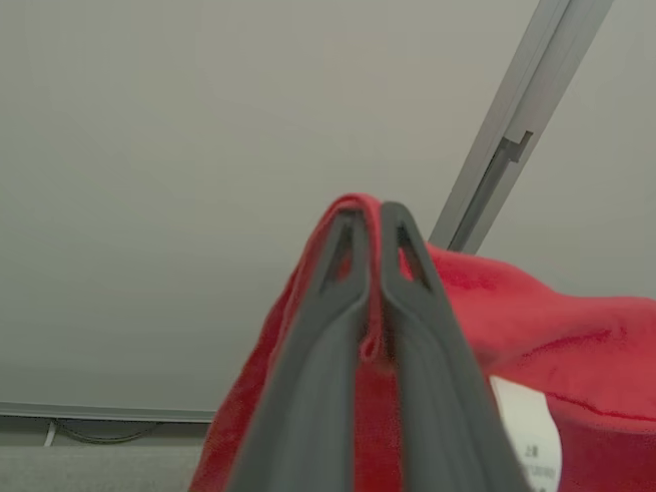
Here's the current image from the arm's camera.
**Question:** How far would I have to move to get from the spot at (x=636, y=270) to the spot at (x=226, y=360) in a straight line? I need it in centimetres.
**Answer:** 48.4 cm.

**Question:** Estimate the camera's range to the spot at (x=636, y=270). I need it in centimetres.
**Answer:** 55.4 cm.

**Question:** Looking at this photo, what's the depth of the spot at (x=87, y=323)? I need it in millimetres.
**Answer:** 508 mm.

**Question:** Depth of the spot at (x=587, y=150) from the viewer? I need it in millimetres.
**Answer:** 457 mm.

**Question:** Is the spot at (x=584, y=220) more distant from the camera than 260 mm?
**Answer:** Yes.

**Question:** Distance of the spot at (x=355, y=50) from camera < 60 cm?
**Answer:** Yes.

